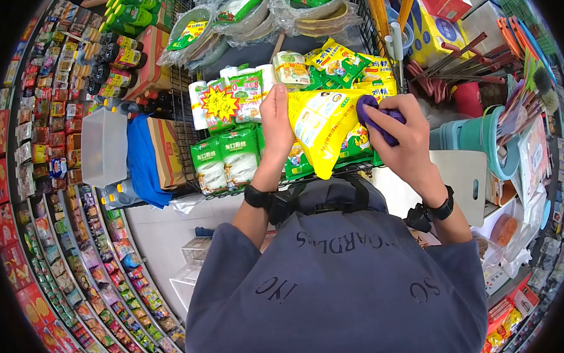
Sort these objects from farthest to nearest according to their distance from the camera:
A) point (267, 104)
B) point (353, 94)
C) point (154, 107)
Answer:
point (154, 107)
point (267, 104)
point (353, 94)

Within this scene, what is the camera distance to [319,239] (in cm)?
31.3

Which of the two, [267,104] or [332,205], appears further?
[332,205]

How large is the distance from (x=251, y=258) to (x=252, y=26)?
684mm

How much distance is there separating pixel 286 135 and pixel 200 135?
62.7 cm

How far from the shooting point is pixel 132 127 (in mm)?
625

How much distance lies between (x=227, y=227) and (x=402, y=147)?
32.9cm

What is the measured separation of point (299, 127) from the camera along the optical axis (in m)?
0.288

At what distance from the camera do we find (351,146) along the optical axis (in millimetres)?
594

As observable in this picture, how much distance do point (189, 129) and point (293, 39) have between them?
614mm

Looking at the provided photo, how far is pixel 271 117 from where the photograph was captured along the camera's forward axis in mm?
309

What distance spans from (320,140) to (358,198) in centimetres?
20.2

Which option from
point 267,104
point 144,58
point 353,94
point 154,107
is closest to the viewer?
point 353,94

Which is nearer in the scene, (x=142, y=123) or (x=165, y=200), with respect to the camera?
(x=142, y=123)

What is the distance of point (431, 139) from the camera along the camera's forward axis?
0.938 m

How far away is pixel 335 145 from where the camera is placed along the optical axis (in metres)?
0.284

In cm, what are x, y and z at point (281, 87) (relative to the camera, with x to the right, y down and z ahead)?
(-0.2, -14.9, 30.4)

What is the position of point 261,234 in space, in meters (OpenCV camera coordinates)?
(-0.044, 0.124, 0.402)

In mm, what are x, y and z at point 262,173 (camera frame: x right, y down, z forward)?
(-35, -5, 346)

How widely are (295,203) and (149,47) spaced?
82.9 cm

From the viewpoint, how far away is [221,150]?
0.661 meters

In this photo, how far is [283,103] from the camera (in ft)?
1.010

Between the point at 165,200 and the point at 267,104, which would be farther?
the point at 165,200
